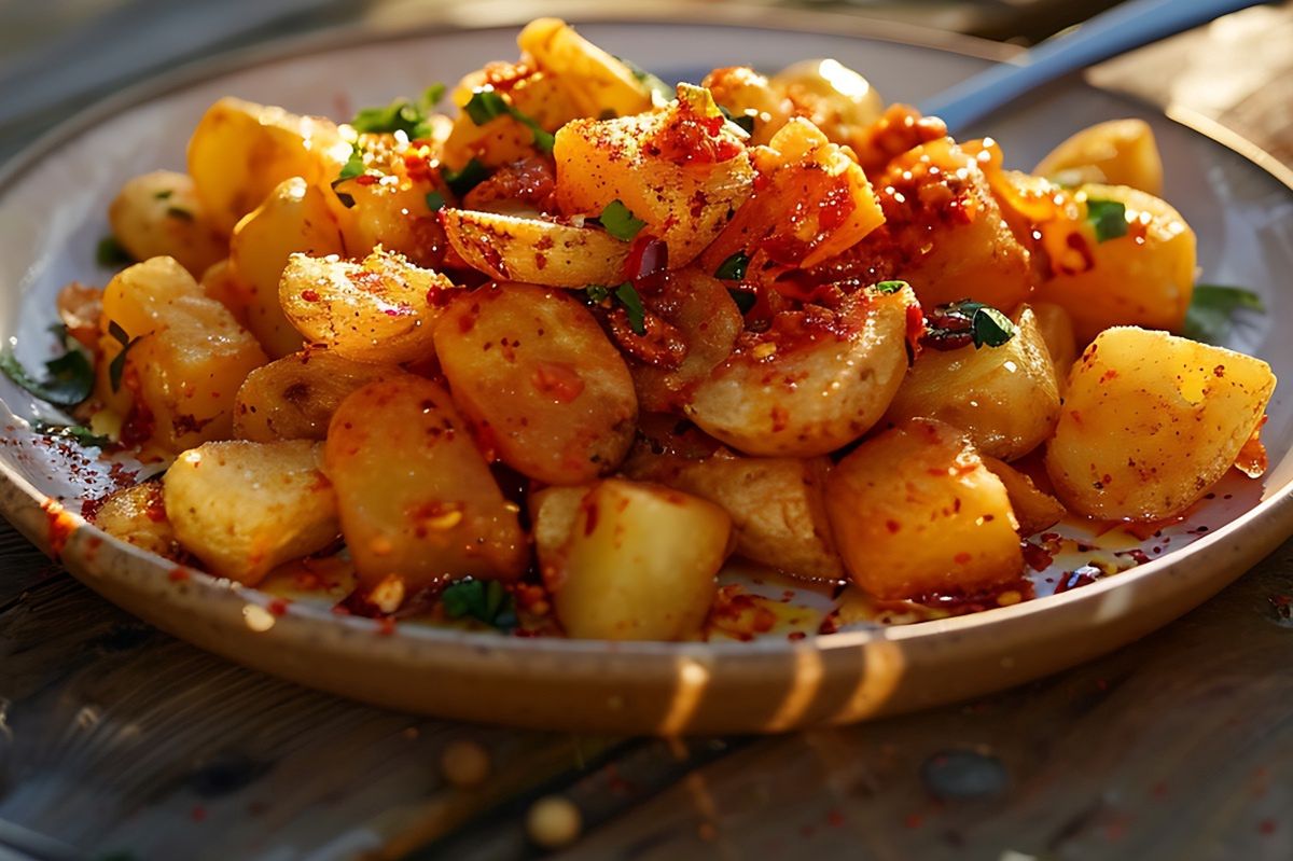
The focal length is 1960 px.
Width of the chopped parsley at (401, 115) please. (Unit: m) About 0.010m, judging by the image.
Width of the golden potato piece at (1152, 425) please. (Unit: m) About 0.037m, judging by the image.
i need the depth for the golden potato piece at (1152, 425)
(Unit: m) Depth: 0.378m.
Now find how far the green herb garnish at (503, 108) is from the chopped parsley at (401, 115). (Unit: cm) Best guess: 3.4cm.
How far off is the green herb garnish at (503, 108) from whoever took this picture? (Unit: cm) The green herb garnish at (503, 108) sits about 41.4cm away.
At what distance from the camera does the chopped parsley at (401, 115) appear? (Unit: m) Its depth is about 0.437m.
